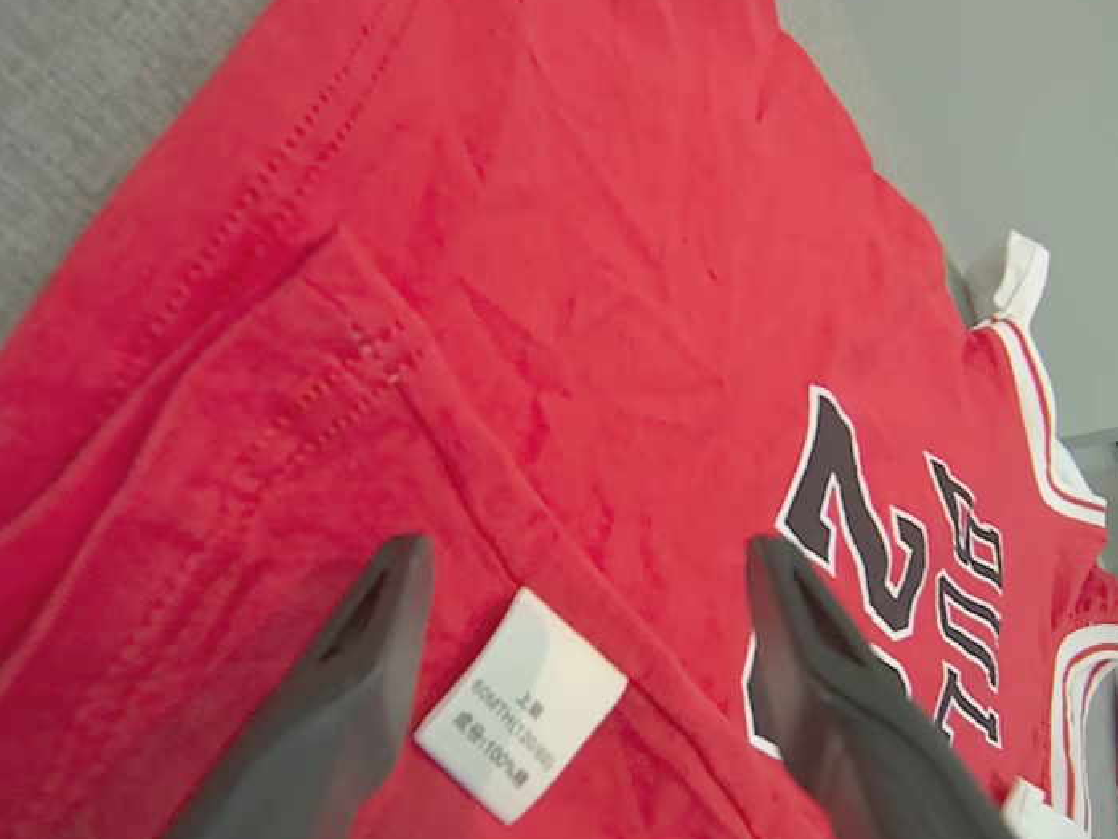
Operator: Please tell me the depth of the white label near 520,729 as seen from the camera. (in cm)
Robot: About 12.1 cm from the camera.
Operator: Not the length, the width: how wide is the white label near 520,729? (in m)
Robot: 0.030 m
